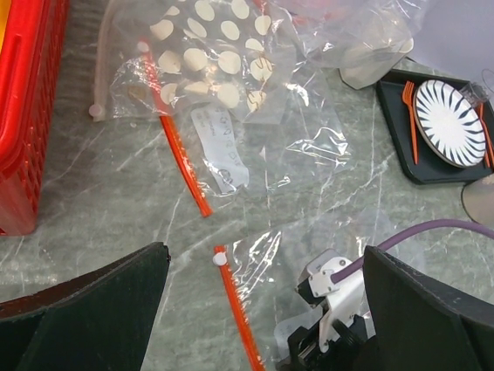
[INFO] closer object to fingertips the thin orange-red zipper strip near (255, 360) vs the red basket near (31, 48): the red basket
